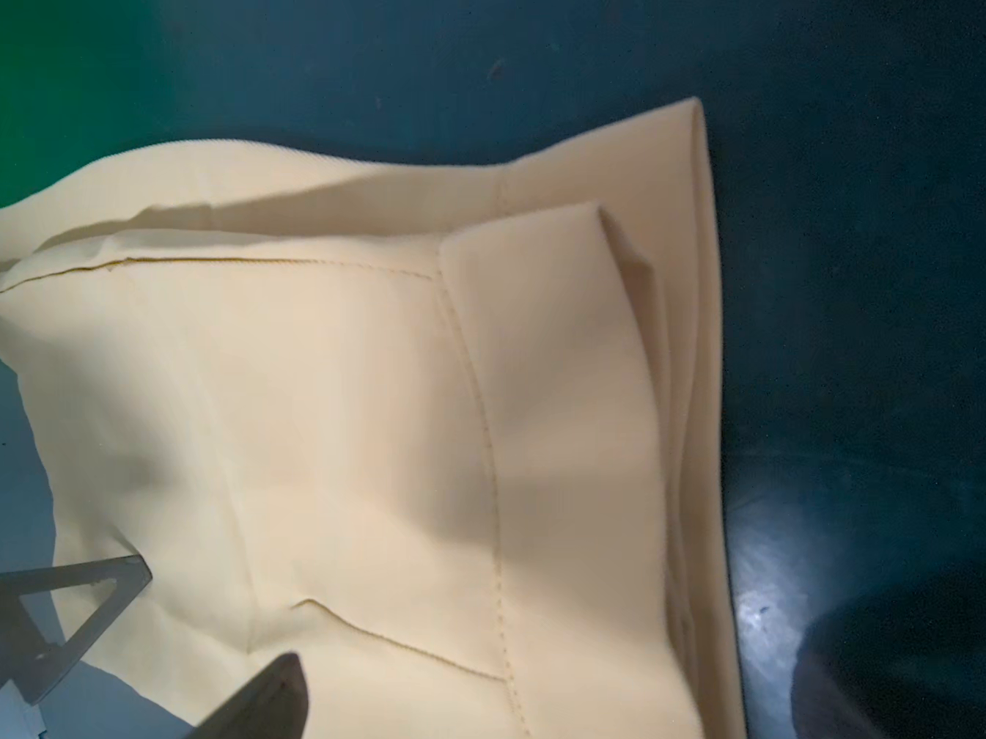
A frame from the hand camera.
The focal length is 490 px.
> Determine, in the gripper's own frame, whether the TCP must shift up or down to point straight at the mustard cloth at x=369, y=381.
It's up.
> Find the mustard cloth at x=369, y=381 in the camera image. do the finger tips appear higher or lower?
In the camera image, the finger tips appear lower than the mustard cloth at x=369, y=381.
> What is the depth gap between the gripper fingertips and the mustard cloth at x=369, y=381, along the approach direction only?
52 millimeters or so.
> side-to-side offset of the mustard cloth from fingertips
That's 42 millimeters to the left.
